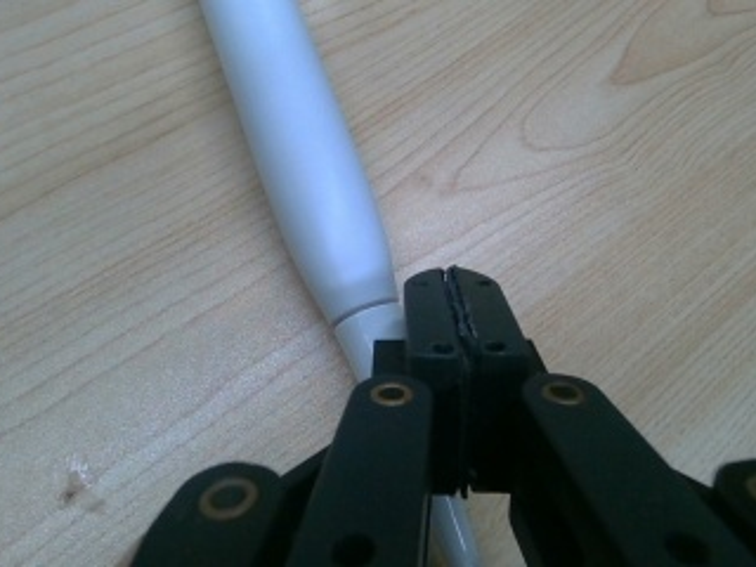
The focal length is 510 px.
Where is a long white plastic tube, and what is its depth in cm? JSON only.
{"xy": [298, 166], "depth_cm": 12.0}
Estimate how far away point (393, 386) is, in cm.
7.5
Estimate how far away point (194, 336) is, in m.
0.121
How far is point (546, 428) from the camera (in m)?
0.065
